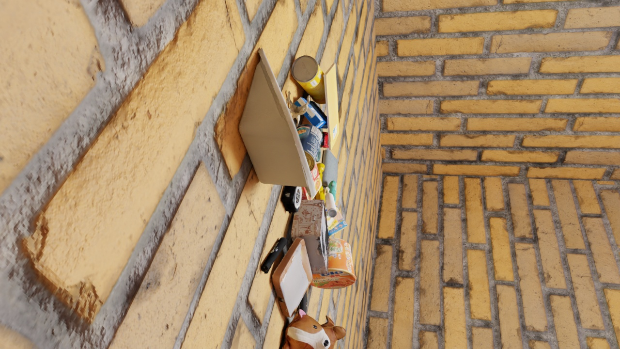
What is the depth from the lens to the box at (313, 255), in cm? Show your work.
Opposite edges: (324, 202), (284, 315)
Real size parallel to the image plane: about 30.5 cm
Size in pixels = sqrt((324 - 284)^2 + (315 - 202)^2) = 120 px
Focal length: about 440 px
Depth = focal length * real size / size in pixels = 440 * 30.5 / 120 = 111.8 cm
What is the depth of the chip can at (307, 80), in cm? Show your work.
Opposite edges: (291, 66), (325, 103)
Real size parallel to the image plane: about 13.4 cm
Size in pixels = sqrt((325 - 291)^2 + (103 - 66)^2) = 50 px
Depth = focal length * real size / size in pixels = 440 * 13.4 / 50 = 117.9 cm
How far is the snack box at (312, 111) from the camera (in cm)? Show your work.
Opposite edges: (299, 98), (326, 128)
Real size parallel to the image plane: about 10.8 cm
Size in pixels = sqrt((326 - 299)^2 + (128 - 98)^2) = 40 px
Depth = focal length * real size / size in pixels = 440 * 10.8 / 40 = 118.8 cm
